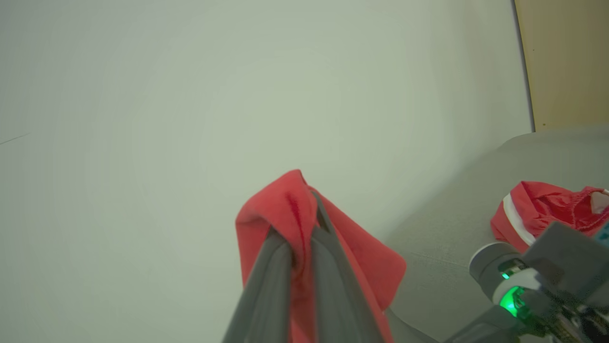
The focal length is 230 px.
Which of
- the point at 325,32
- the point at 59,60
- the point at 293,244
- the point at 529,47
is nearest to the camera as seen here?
the point at 293,244

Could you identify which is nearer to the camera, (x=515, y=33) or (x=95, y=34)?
(x=95, y=34)

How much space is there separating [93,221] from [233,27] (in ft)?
1.594

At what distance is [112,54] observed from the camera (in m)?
0.408

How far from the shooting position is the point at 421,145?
0.837 meters

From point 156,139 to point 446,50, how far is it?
1.046 meters

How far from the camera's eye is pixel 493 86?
3.545 feet

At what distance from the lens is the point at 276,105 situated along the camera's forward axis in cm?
57.0

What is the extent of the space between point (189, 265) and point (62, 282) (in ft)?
0.689

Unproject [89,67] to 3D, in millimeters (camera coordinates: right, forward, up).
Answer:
(-386, 391, 175)

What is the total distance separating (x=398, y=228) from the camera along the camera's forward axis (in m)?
0.779

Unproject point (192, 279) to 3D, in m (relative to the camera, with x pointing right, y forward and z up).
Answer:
(-0.235, 0.477, -0.242)

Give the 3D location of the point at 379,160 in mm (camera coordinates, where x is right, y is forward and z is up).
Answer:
(245, 743, 15)

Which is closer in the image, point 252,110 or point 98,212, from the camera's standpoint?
point 98,212

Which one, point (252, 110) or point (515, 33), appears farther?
point (515, 33)

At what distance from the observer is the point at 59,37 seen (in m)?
0.368

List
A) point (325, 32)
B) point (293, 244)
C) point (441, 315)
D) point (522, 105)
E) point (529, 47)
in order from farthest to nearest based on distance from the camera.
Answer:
point (522, 105) > point (529, 47) > point (325, 32) > point (441, 315) > point (293, 244)

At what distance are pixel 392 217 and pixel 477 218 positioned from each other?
0.282m

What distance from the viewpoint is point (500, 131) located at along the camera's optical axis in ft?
3.627

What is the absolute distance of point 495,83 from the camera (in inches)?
42.90

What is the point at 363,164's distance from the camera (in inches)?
27.96

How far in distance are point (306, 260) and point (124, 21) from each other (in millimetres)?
569

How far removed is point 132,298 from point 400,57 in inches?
38.41
